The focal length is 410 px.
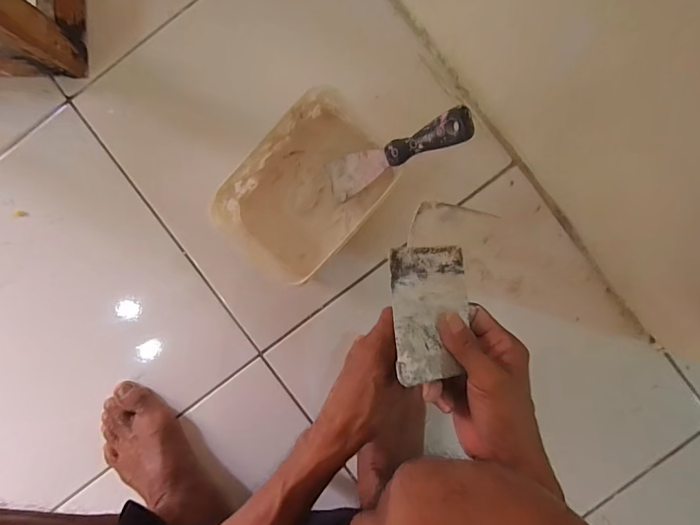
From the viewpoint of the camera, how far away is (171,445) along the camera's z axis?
0.489 meters

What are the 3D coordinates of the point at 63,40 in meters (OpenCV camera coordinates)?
(-0.331, -0.257, 0.473)

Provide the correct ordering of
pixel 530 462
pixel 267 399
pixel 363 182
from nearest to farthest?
pixel 530 462
pixel 363 182
pixel 267 399

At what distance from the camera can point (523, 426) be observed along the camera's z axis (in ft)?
0.993

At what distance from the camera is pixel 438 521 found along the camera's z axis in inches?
4.90

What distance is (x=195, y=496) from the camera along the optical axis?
1.532 ft

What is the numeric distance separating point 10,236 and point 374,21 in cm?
53.5

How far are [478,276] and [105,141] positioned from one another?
49.6 centimetres

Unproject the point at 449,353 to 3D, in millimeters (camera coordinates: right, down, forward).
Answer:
(80, 73, 328)

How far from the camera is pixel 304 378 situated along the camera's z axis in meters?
0.506

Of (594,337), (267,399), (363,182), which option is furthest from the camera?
(267,399)

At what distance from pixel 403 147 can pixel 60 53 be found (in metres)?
0.413

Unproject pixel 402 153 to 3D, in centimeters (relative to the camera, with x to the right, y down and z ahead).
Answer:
(5.3, -10.7, 40.0)

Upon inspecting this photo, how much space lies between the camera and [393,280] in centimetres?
31.7

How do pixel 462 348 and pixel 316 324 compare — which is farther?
pixel 316 324

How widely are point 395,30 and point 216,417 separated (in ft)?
1.777

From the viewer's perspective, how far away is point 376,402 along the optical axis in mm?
339

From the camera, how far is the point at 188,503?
1.501 feet

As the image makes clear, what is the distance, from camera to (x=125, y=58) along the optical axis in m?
0.503

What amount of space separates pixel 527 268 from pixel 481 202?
99 millimetres

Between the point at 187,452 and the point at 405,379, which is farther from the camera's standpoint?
the point at 187,452

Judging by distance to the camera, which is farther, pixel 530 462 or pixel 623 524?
pixel 623 524

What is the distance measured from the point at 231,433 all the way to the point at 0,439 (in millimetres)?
300
